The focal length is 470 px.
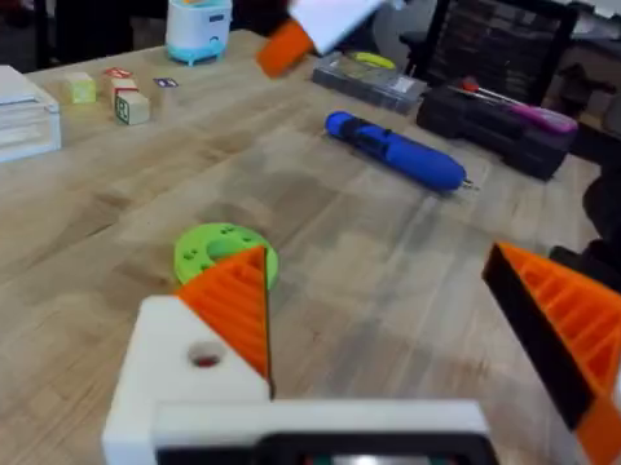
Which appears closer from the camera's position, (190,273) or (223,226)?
(190,273)

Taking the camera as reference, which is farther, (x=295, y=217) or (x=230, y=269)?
(x=295, y=217)

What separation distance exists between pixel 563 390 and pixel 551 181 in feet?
2.342

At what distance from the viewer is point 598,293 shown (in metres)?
0.136

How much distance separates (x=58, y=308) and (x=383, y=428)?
1.025ft

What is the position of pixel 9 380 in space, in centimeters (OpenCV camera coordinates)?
(-18.6, 9.2, 27.5)

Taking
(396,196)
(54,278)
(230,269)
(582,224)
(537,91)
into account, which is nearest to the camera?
(230,269)

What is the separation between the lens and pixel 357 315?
0.407m

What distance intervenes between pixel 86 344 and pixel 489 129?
26.82 inches

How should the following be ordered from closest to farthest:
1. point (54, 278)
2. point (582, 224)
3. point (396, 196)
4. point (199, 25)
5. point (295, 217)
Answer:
point (54, 278), point (295, 217), point (396, 196), point (582, 224), point (199, 25)

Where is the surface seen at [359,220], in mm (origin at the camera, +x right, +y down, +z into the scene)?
(53, -14, 530)

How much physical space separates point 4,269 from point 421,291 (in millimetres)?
358

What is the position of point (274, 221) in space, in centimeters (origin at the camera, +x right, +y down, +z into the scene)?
(-3.7, -1.1, 48.6)

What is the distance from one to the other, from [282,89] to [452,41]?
1094 mm

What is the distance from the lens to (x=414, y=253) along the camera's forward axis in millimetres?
504

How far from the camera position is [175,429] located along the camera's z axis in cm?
8.6

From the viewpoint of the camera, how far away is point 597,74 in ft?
5.752

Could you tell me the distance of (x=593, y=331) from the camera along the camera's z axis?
12.8 centimetres

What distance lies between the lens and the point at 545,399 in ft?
1.268

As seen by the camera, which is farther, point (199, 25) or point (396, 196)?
point (199, 25)

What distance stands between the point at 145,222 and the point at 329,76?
0.544m

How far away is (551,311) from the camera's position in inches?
5.35

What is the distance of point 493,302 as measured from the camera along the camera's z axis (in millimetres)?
470
